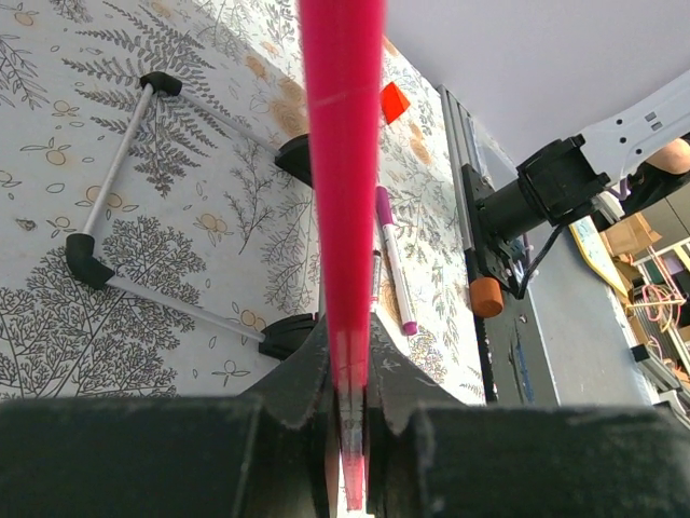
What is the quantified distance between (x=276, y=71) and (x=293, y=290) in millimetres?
220

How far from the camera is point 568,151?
1.592ft

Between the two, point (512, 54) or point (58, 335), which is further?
point (512, 54)

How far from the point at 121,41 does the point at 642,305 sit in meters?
4.161

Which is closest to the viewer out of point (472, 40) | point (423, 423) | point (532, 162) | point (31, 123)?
point (423, 423)

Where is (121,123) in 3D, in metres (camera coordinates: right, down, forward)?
(-0.123, -0.074, 0.258)

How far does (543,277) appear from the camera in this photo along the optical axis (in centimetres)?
66.0

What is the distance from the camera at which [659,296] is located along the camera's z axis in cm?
365.0

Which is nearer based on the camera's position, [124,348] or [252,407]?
[252,407]

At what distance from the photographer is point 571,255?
0.853 metres

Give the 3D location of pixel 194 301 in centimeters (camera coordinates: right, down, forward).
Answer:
(-7.6, 2.2, 23.5)

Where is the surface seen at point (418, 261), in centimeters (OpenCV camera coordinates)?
(6.8, 0.3, 42.3)

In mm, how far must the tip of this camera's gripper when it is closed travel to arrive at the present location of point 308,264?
166

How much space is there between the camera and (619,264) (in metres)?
3.189

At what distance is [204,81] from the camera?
0.328 meters

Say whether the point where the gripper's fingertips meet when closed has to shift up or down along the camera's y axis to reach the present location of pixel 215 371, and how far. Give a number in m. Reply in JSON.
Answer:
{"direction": "down", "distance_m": 0.034}

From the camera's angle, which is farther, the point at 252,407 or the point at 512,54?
the point at 512,54

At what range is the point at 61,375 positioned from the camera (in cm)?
17.8

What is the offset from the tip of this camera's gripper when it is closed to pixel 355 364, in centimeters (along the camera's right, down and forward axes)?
(0.0, -0.2, -7.0)

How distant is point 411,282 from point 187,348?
0.220 m

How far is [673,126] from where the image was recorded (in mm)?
421

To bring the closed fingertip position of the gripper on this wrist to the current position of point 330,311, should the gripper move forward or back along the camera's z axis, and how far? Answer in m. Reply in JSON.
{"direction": "back", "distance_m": 0.083}

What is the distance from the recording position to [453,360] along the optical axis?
0.381 m

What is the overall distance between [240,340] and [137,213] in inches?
3.28

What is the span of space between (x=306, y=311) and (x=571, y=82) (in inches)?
27.88

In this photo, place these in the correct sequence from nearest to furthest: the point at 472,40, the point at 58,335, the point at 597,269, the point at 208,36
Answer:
the point at 58,335
the point at 208,36
the point at 472,40
the point at 597,269

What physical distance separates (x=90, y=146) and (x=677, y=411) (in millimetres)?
933
